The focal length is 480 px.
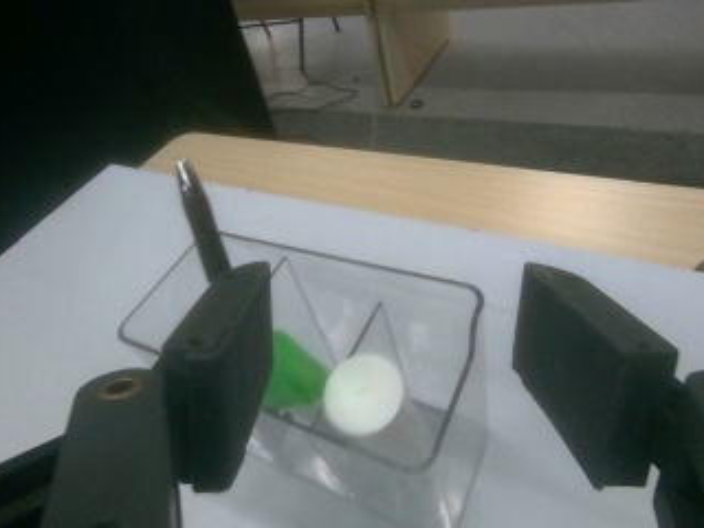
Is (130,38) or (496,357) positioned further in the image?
(130,38)

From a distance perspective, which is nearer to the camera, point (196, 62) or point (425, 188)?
point (425, 188)

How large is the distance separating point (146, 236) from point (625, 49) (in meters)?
1.950

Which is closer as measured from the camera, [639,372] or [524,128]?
[639,372]

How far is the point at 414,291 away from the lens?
175 mm

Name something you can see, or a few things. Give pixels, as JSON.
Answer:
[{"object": "white cap", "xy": [361, 392]}]

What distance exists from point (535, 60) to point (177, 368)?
207.0cm

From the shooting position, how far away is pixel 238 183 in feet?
1.533

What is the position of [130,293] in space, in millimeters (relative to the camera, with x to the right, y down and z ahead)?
(-166, 22, 357)

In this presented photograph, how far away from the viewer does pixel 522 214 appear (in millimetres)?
355

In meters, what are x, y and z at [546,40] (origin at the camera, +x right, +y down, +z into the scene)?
(0.787, -0.903, 1.923)

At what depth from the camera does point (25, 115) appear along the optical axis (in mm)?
1034

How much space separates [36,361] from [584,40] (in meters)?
2.122

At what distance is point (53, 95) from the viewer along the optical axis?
3.551ft

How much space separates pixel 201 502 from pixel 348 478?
0.089 m

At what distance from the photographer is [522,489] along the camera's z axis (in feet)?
0.687

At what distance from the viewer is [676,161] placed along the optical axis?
1297 mm

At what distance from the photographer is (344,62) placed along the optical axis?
2.125 m
